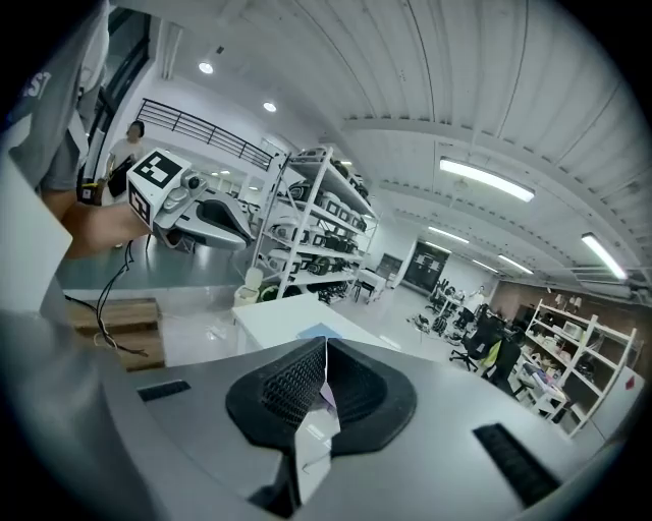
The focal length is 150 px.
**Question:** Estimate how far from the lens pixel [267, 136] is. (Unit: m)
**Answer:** The depth of pixel [267, 136] is 5.660 m.

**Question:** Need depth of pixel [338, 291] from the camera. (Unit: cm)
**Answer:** The range from the camera to pixel [338, 291] is 296.6 cm.

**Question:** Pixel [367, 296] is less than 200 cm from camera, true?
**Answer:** no

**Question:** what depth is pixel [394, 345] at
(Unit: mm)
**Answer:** In this image, the depth of pixel [394, 345] is roughly 2254 mm.

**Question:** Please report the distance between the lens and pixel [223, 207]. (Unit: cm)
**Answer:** Pixel [223, 207] has a depth from the camera of 20.0 cm.

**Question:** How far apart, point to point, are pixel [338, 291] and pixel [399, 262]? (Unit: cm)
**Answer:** The segment joining pixel [338, 291] and pixel [399, 262] has a length of 376.0 cm.

